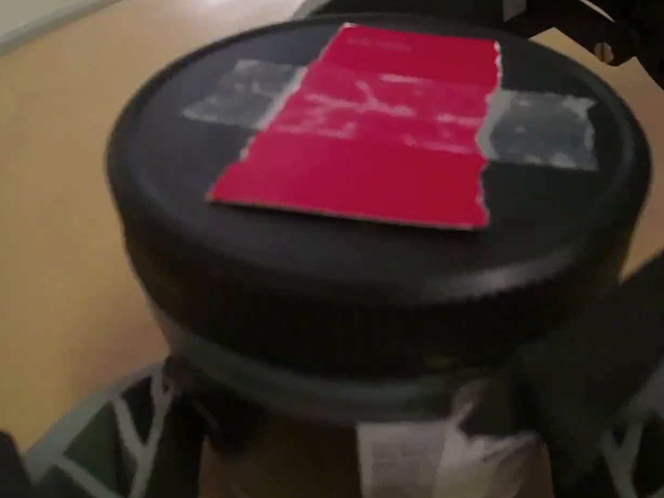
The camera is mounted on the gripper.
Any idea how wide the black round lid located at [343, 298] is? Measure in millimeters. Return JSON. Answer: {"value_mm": 64}
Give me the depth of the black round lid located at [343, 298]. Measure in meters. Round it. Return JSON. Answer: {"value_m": 0.05}
